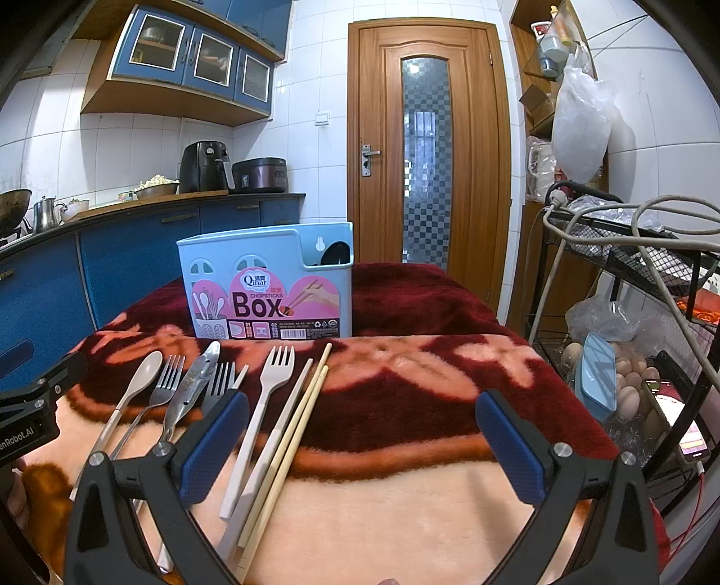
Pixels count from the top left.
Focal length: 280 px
- Camera distance of the surface at x=146, y=179, in m?
- Estimated at 0.902m.
- Estimate depth: the surface at x=573, y=439. Use m.
- Somewhere near 0.130m.
- I want to know how far the surface at x=384, y=239 is from the camera. Use m.
- Approximately 1.462m.
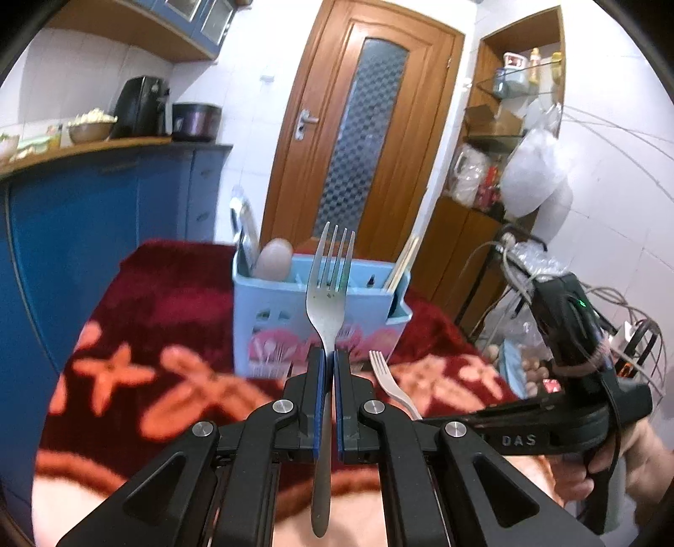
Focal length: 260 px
- Camera distance of the surface at x=330, y=188, in m?
- Estimated at 1.381m.
- Estimate depth: the surface at x=298, y=320. Use m.
- Somewhere near 0.228m.
- I want to know how far the surface at x=282, y=356 is from the camera. Use m.
- Approximately 0.244m.
